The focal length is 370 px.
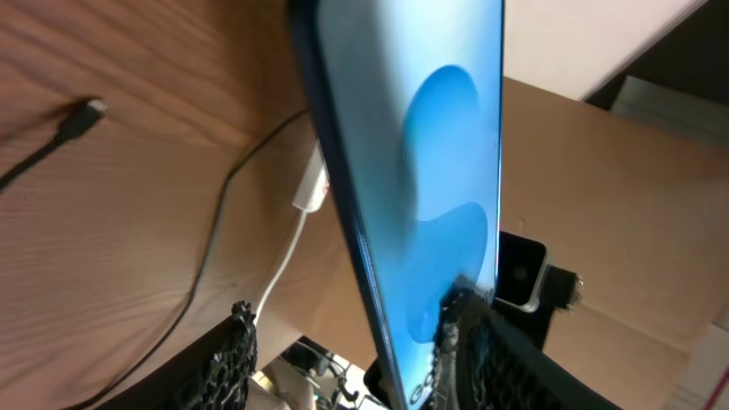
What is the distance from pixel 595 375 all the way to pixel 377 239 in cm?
94.3

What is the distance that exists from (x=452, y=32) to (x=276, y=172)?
39.9cm

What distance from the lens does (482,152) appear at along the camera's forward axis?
4.72 inches

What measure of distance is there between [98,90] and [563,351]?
3.078 ft

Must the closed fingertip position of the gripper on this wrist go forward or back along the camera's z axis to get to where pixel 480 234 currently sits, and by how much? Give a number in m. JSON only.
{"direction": "forward", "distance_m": 0.044}

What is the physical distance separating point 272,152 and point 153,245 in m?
0.167

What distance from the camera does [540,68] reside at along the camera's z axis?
0.761 metres

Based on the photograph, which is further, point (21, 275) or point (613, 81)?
point (613, 81)

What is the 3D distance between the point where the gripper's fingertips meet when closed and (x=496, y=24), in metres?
0.092

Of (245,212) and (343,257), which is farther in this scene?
(343,257)

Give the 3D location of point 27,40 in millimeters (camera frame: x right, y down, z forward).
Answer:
(-164, -80, 178)

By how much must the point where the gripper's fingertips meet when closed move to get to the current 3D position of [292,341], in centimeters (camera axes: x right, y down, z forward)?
(-18.5, 30.1, 81.5)

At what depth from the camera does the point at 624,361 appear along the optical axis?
787 mm

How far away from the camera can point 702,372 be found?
2511 millimetres

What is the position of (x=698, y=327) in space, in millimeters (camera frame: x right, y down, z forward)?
(674, 248, 746)

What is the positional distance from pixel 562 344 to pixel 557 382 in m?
0.907

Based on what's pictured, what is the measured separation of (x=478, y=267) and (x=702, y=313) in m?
0.894

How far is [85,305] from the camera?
0.919 feet

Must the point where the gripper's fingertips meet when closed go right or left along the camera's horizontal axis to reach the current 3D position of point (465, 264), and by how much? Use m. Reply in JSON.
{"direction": "right", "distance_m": 0.037}

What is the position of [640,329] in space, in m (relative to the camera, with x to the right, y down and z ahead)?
(0.580, 0.264, 0.777)

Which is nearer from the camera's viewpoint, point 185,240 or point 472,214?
point 472,214

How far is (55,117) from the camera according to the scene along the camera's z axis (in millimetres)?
203

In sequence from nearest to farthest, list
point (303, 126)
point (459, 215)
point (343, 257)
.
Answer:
1. point (459, 215)
2. point (303, 126)
3. point (343, 257)

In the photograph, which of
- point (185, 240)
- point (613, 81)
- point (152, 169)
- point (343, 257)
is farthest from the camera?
point (343, 257)

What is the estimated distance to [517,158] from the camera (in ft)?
2.791

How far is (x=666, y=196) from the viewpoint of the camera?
29.92 inches

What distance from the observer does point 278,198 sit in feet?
1.631
